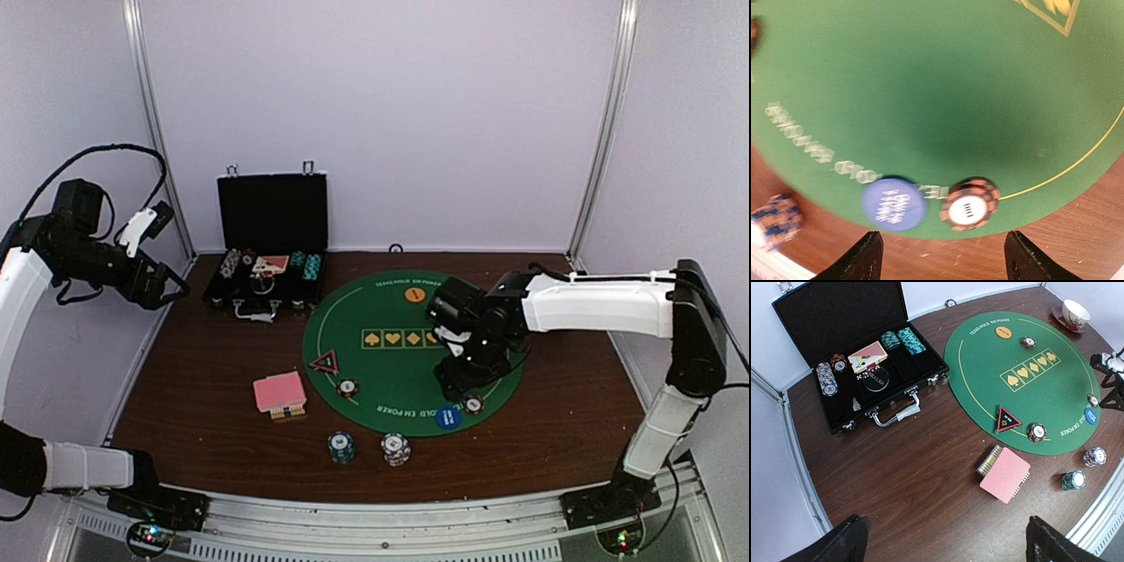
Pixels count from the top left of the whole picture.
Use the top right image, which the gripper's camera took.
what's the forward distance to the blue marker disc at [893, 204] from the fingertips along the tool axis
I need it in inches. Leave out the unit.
1.7

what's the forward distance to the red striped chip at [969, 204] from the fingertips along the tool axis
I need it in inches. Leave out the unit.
1.7

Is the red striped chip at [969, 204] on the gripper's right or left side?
right

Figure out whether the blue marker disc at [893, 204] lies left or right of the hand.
left

